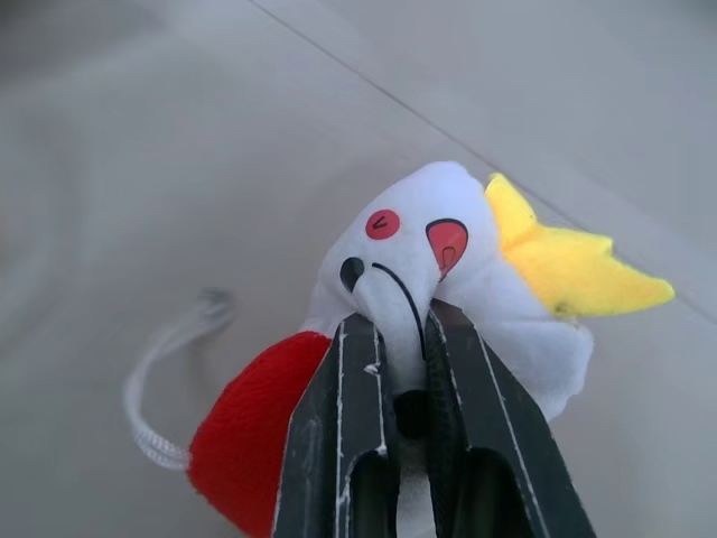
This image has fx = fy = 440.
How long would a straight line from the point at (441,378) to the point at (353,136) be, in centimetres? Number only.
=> 12.6
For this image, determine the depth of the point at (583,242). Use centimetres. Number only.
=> 12.0
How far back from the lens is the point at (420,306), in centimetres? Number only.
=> 8.6
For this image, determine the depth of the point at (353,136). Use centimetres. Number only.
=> 17.3
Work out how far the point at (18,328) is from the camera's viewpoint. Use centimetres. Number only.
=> 12.1
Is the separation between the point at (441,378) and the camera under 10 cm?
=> Yes
